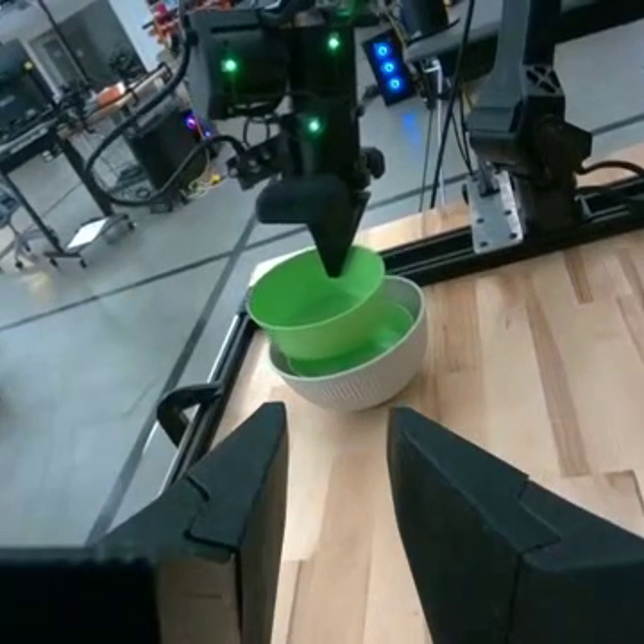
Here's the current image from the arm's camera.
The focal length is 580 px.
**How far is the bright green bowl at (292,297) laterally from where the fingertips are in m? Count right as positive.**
-0.004

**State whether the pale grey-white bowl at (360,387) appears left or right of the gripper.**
right

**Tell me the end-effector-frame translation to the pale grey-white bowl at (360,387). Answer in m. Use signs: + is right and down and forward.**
[0.052, 0.154, 0.337]

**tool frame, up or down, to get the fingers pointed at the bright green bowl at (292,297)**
down

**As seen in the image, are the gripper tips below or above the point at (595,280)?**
below

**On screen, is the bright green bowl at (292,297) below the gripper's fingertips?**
no

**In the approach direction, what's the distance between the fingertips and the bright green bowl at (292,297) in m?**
0.421

